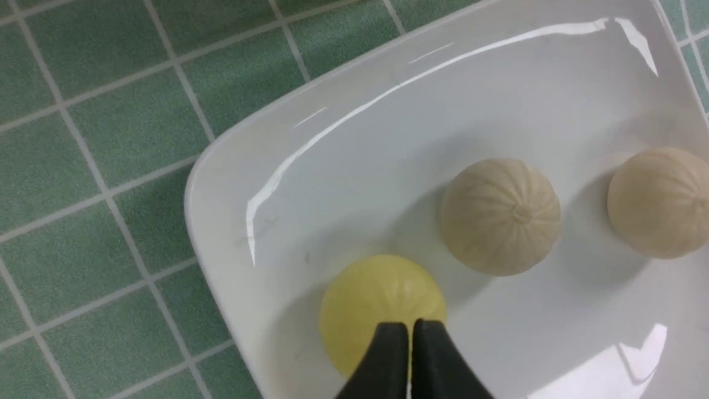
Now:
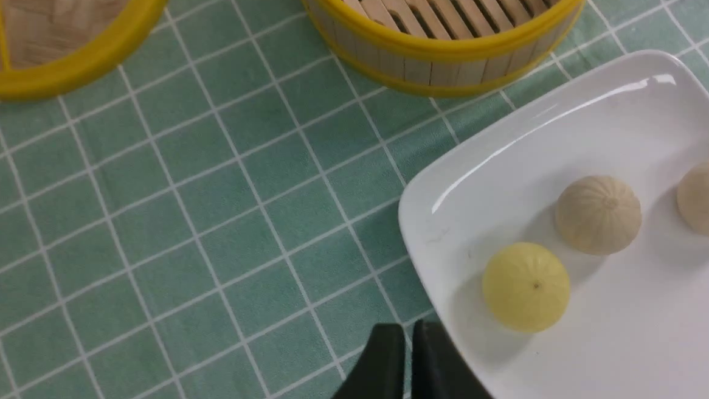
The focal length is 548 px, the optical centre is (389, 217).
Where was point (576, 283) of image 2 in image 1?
[455, 306]
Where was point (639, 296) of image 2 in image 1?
[535, 326]
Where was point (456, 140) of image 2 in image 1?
[303, 70]
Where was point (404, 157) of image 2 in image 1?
[213, 89]
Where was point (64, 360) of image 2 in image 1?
out of view
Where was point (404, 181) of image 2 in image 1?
[210, 130]
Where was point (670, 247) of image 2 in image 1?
[585, 260]
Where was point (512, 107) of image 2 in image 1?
[397, 26]
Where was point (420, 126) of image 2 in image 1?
[244, 38]
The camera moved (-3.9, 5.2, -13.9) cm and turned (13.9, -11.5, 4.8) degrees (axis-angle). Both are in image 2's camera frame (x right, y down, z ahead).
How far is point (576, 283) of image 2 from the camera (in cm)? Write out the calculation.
Match in image 1: (455, 306)
Lens distortion: small
With the camera's turn undone = (455, 306) rotated by (-13.9, 11.5, -4.8) degrees = (595, 448)
Parallax in y = 448 − 283 = 165 px
Pixels from centre = 448 − 217 = 231 px
Depth = (focal length × move down − pixels from centre × move ahead) ÷ parallax = (548 × 5.2 − 231 × (-13.9)) ÷ 165 = (2849.6 − (-3210.9)) ÷ 165 = 6060.5 ÷ 165 = 36.7 cm
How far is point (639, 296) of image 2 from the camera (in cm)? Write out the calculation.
Match in image 1: (535, 326)
Lens distortion: small
With the camera's turn undone = (535, 326) rotated by (-13.9, 11.5, -4.8) degrees = (697, 470)
Parallax in y = 470 − 296 = 174 px
Pixels from centre = 470 − 217 = 253 px
Depth = (focal length × move down − pixels from centre × move ahead) ÷ parallax = (548 × 5.2 − 253 × (-13.9)) ÷ 174 = (2849.6 − (-3516.7)) ÷ 174 = 6366.3 ÷ 174 = 36.6 cm
